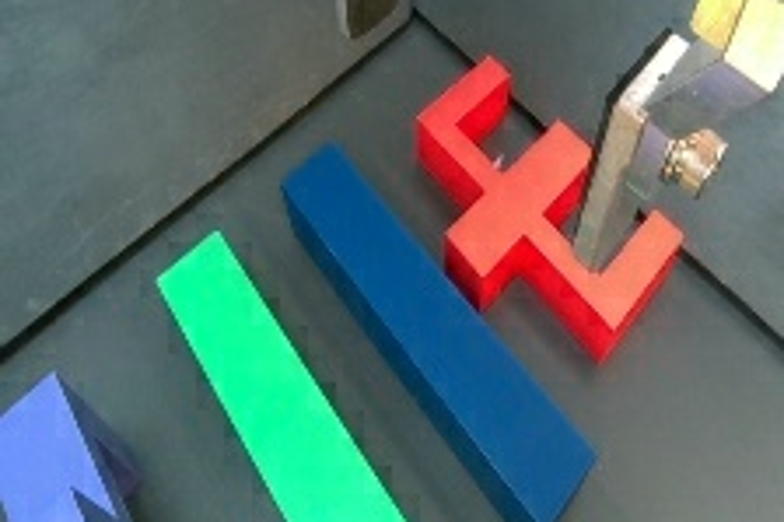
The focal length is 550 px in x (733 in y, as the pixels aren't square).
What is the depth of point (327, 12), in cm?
39.2
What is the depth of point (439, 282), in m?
0.286
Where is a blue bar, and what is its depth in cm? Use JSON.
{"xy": [439, 345], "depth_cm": 27.0}
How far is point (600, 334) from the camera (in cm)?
29.3
